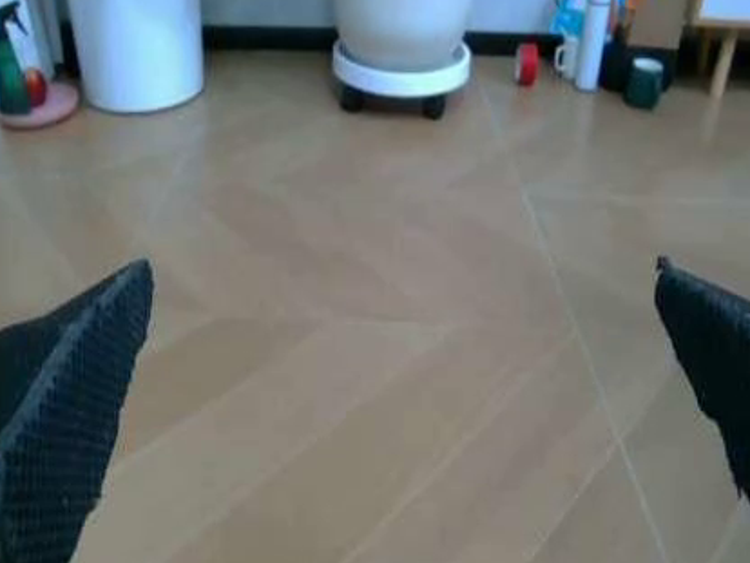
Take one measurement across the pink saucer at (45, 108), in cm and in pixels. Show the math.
True span ≈ 20.0 cm
Endpoints: (11, 129), (76, 90)
Span in the image = √((76 - 11)² + (129 - 90)²) = 76 px
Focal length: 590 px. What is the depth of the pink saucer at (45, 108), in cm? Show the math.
Distance = focal length × true span / span in the image = 590 × 20.0 / 76 = 155.3 cm
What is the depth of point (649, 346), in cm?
95.1
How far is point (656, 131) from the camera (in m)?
1.554
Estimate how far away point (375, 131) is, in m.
1.564
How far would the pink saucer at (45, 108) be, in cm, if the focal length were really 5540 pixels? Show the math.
Distance = focal length × true span / span in the image = 5540 × 20.0 / 76 = 1457.9 cm
